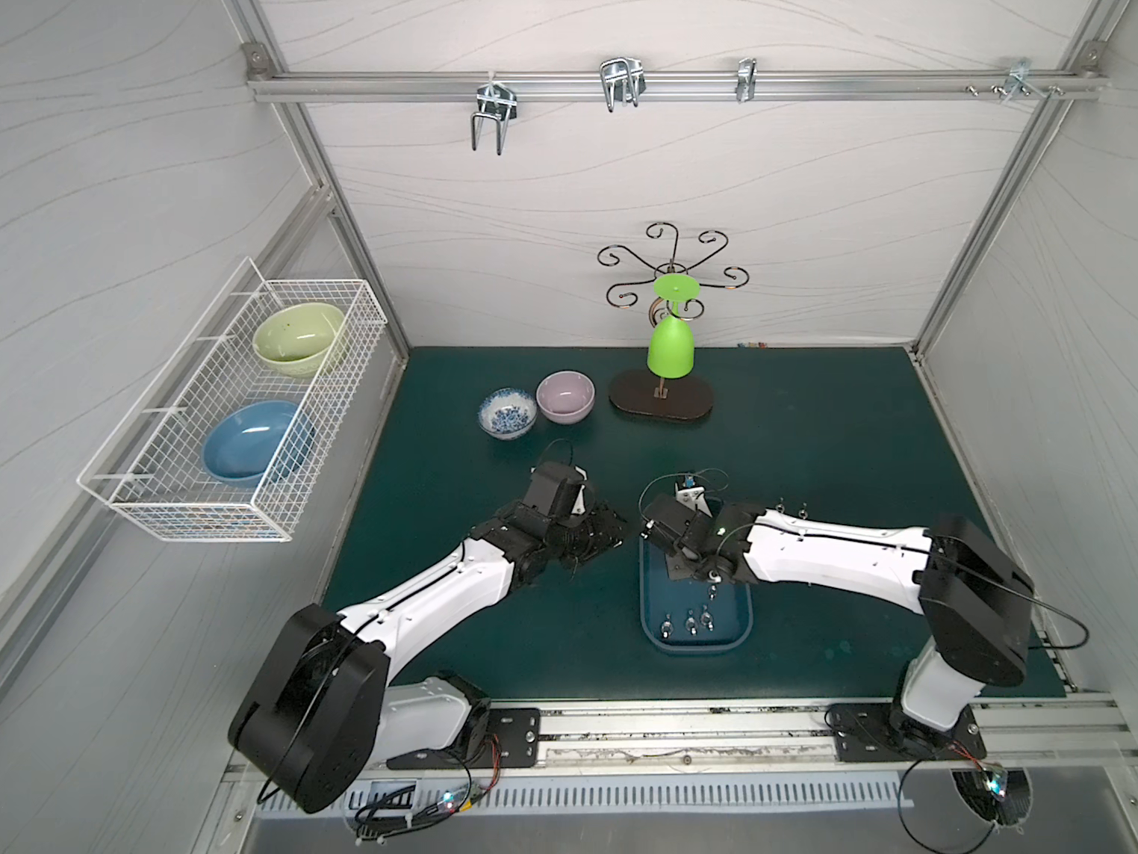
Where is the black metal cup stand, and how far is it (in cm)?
(669, 388), 113.7 cm
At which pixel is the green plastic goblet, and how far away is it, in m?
(671, 339), 0.927 m
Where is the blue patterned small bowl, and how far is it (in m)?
(505, 415), 1.103 m
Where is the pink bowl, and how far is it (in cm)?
(567, 397), 110.3 cm
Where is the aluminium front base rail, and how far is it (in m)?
(801, 732), 0.772 m
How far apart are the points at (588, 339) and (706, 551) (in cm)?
73.2
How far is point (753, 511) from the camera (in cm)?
61.9
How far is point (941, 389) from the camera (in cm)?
122.8
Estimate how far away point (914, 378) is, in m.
1.198
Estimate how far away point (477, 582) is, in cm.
55.7
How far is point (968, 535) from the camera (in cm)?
47.9
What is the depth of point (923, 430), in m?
1.124
